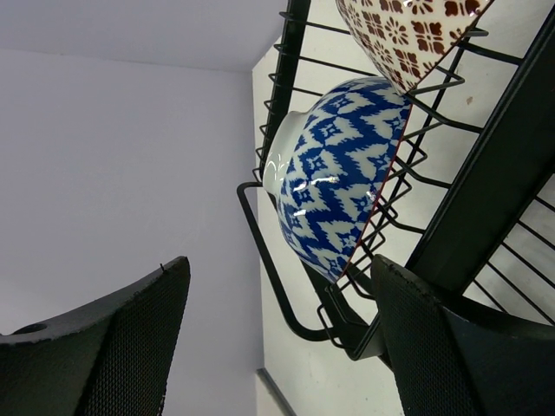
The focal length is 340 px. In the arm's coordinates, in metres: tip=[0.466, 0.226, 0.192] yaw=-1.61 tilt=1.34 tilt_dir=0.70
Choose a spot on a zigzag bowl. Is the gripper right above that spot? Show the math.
Zigzag bowl: pixel (338, 173)
Spot straight below the gripper: (333, 250)
Error right in the picture ~ 0.009 m
Error up in the picture ~ 0.035 m
Picture right, in the arm's axes = (cos(yaw), sin(yaw)) = (cos(-1.61), sin(-1.61)) = (-0.039, -0.999)
Picture up, in the arm's axes = (-sin(yaw), cos(yaw)) = (0.999, -0.039)
Move = error right * picture right + error up * picture up = 0.009 * (-0.039, -0.999) + 0.035 * (0.999, -0.039) = (0.035, -0.010) m
Goal = tip + move = (0.466, 0.226) + (0.035, -0.010) = (0.501, 0.216) m
Distance to move = sqrt(0.035**2 + (-0.010)**2) = 0.036 m
Lined up (within 0.02 m)? 0.036 >= 0.02, so no
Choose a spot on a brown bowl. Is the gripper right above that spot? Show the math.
Brown bowl: pixel (407, 30)
Spot straight below the gripper: (333, 250)
Error right in the picture ~ 0.053 m
Error up in the picture ~ 0.076 m
Picture right, in the arm's axes = (cos(yaw), sin(yaw)) = (cos(-1.61), sin(-1.61)) = (-0.039, -0.999)
Picture up, in the arm's axes = (-sin(yaw), cos(yaw)) = (0.999, -0.039)
Move = error right * picture right + error up * picture up = 0.053 * (-0.039, -0.999) + 0.076 * (0.999, -0.039) = (0.074, -0.056) m
Goal = tip + move = (0.466, 0.226) + (0.074, -0.056) = (0.540, 0.170) m
Distance to move = sqrt(0.074**2 + (-0.056)**2) = 0.093 m
Lined up (within 0.02 m)? 0.093 >= 0.02, so no
